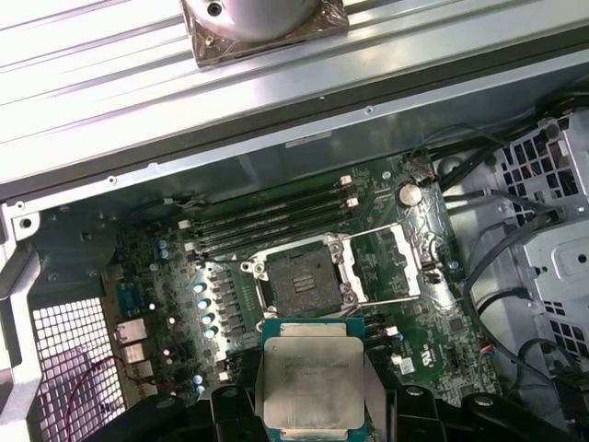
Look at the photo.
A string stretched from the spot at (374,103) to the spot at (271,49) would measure 8.7 inches.
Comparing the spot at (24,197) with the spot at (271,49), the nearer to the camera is the spot at (24,197).
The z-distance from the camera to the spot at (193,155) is 7.4 inches.
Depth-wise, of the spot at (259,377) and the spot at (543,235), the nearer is the spot at (259,377).
